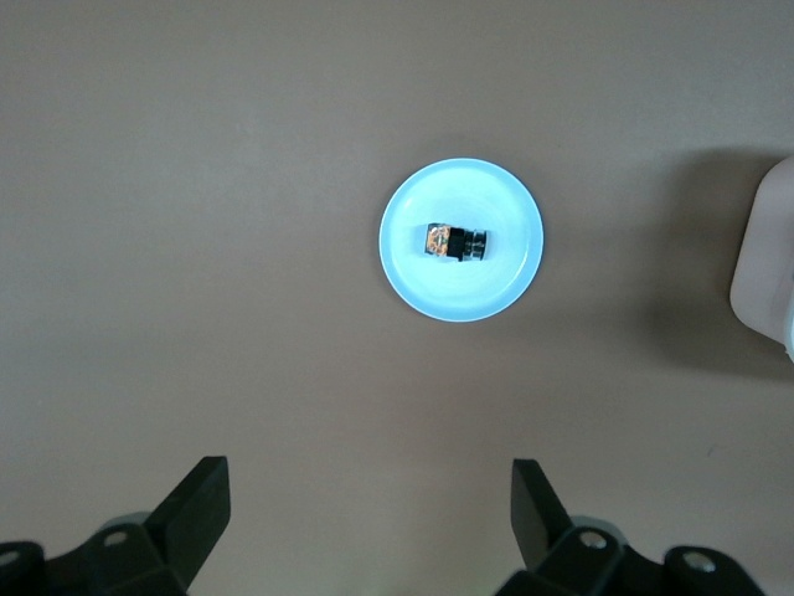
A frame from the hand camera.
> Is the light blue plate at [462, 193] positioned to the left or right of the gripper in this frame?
right
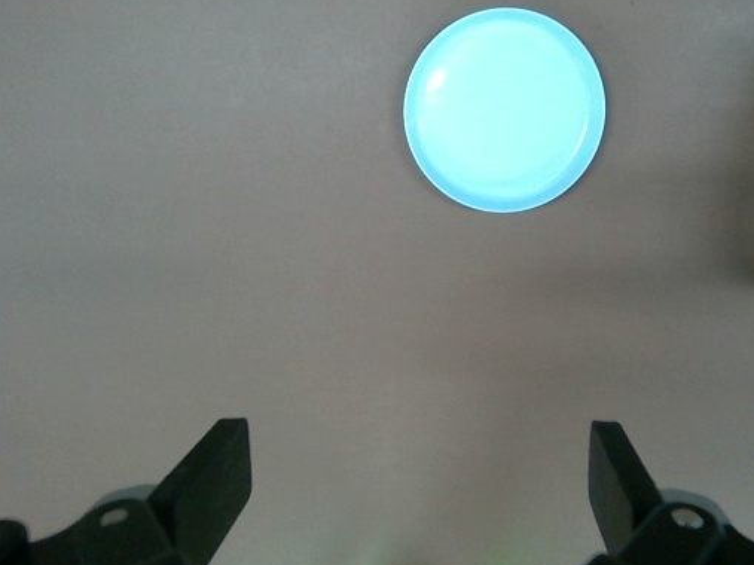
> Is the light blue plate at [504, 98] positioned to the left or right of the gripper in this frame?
right
